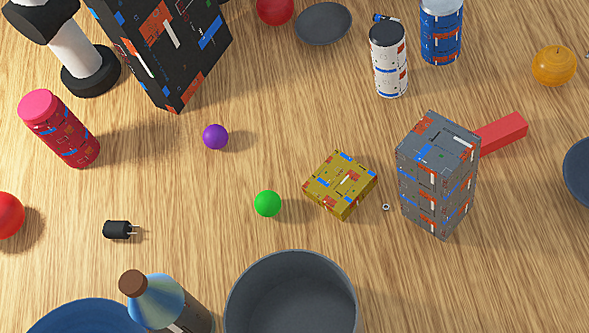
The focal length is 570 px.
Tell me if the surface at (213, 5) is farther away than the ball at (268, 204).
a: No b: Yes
b: Yes
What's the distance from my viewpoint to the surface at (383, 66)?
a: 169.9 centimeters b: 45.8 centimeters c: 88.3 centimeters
c: 88.3 centimeters
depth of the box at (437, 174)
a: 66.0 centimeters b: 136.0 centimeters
a: 66.0 centimeters
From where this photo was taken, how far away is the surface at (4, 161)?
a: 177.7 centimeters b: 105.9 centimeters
b: 105.9 centimeters
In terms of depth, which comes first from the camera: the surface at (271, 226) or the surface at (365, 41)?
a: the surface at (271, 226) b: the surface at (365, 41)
a: the surface at (271, 226)
